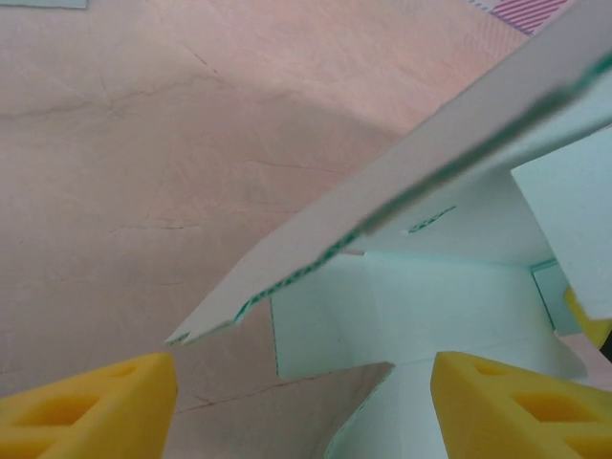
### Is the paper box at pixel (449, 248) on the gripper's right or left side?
right

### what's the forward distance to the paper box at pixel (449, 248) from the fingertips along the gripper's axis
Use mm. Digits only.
75

